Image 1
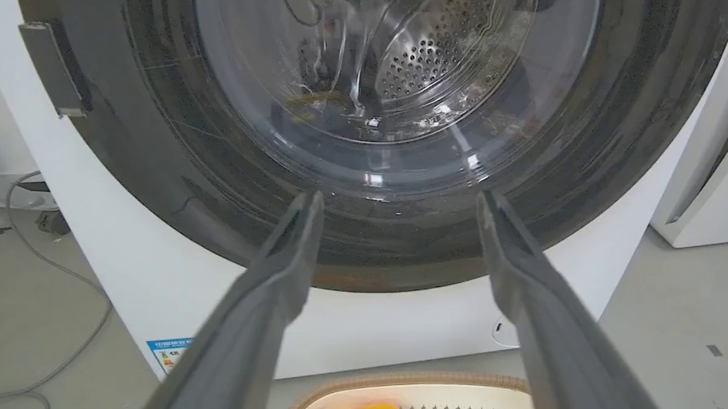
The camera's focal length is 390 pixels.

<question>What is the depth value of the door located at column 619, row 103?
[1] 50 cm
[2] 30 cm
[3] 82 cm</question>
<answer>[2]</answer>
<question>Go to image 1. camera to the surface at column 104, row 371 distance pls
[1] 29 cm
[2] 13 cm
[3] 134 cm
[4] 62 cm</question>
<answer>[4]</answer>
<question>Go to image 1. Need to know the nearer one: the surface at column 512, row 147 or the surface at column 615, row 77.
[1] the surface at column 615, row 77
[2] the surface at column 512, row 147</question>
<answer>[1]</answer>
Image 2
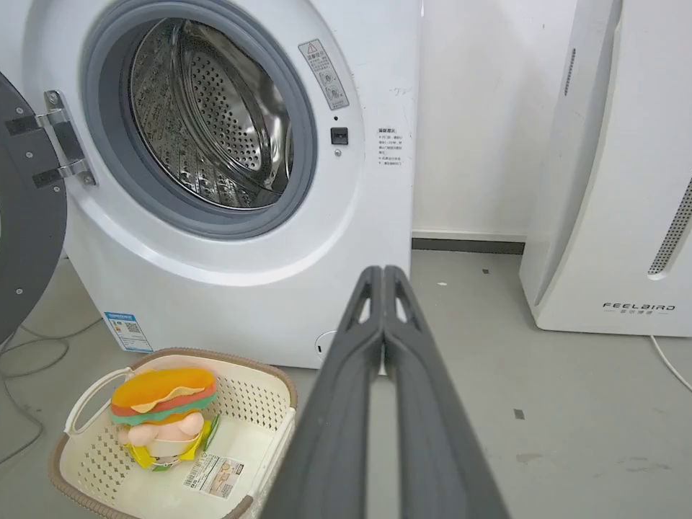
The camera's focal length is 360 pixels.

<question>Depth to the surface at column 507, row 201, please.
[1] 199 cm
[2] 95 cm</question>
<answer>[2]</answer>
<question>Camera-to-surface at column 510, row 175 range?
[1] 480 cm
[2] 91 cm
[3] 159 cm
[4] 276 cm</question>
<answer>[2]</answer>
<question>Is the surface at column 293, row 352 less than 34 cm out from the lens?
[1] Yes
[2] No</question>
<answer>[2]</answer>
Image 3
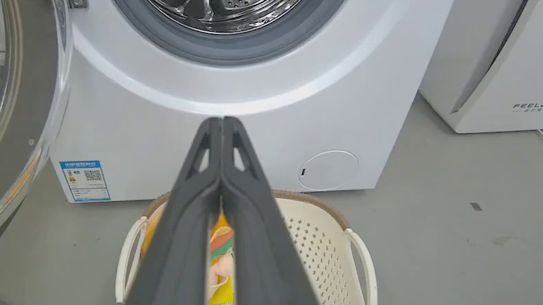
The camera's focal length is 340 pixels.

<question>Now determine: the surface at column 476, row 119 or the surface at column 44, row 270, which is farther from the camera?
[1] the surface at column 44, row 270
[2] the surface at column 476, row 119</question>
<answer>[2]</answer>
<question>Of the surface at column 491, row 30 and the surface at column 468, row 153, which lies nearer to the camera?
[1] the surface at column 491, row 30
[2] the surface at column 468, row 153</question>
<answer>[1]</answer>
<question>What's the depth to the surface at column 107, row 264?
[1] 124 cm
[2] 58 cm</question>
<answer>[2]</answer>
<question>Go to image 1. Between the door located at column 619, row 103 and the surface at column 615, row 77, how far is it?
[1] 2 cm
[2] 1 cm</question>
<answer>[1]</answer>
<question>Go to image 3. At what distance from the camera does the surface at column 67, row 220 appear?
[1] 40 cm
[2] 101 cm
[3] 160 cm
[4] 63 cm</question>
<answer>[4]</answer>
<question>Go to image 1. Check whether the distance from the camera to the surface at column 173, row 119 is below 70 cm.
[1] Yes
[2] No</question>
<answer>[1]</answer>
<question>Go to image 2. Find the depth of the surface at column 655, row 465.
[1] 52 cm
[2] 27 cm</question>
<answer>[1]</answer>
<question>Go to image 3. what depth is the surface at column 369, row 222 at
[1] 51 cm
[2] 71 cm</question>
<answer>[2]</answer>
